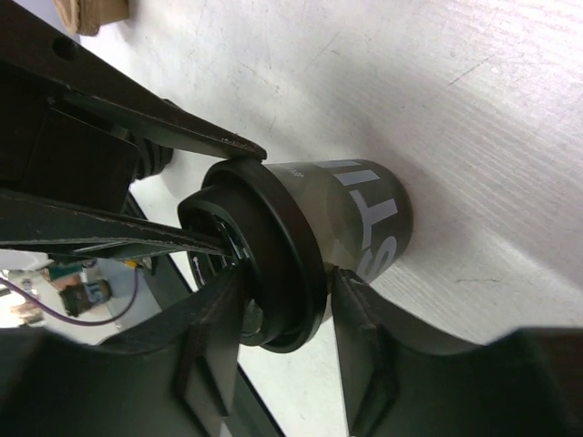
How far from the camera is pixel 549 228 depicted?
0.149 metres

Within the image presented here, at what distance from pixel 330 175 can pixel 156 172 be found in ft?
1.052

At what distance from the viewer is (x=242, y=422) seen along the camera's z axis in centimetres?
46.0

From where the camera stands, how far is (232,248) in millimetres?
142

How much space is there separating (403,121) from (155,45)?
1.075 feet

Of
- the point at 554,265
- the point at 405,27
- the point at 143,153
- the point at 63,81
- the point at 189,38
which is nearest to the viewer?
the point at 63,81

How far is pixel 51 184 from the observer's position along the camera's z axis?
0.151 meters

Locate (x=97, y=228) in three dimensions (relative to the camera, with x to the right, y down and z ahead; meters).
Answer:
(-0.070, 0.004, 0.130)

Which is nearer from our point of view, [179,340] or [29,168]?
[179,340]

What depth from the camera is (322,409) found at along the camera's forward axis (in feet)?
1.037

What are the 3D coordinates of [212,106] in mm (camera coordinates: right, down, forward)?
(-72, -103, 334)

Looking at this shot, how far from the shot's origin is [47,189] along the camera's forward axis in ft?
0.494

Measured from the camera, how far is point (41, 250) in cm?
15.1

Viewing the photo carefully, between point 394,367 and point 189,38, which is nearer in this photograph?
point 394,367

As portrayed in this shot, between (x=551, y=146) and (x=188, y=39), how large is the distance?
31.6 centimetres

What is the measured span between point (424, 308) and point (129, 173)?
0.179 m

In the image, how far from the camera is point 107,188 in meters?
0.174

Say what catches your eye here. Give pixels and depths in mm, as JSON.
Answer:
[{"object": "black lid", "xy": [283, 247], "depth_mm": 129}]
